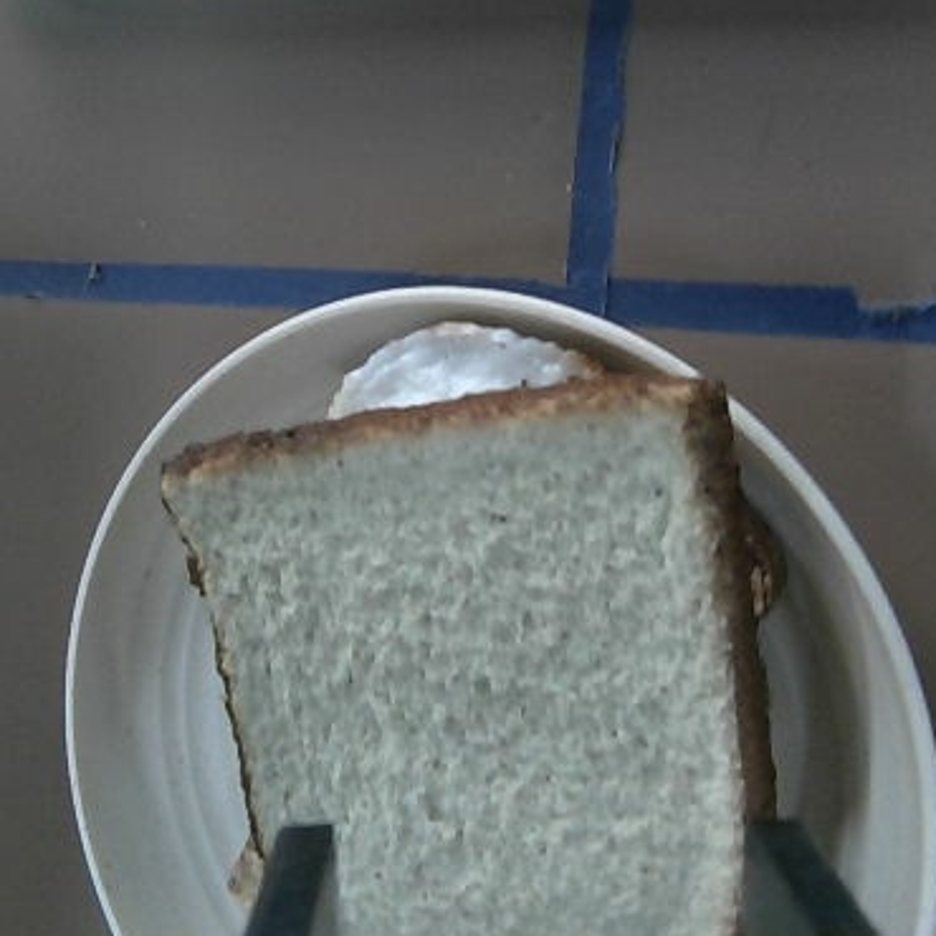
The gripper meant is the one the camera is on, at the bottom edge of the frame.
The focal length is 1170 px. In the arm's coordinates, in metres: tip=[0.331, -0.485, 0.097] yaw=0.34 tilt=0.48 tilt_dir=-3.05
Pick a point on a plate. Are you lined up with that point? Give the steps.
Plate: pixel (155, 782)
Where the gripper would land: (656, 794)
Error right in the picture ≈ -0.134 m
Error up in the picture ≈ -0.017 m
Picture right, in the arm's axes = (cos(yaw), sin(yaw)) = (cos(0.34), sin(0.34)) = (0.943, 0.333)
Picture up, in the arm's axes = (-sin(yaw), cos(yaw)) = (-0.333, 0.943)
Move = error right · picture right + error up · picture up = -0.134 · (0.943, 0.333) + (-0.017) · (-0.333, 0.943) = (-0.121, -0.061) m
Goal = tip + move = (0.331, -0.485) + (-0.121, -0.061) = (0.210, -0.546) m
Length of the move = √((-0.121)² + (-0.061)²) = 0.136 m
Lined up (within 0.02 m)? 0.136 ≥ 0.02, so no
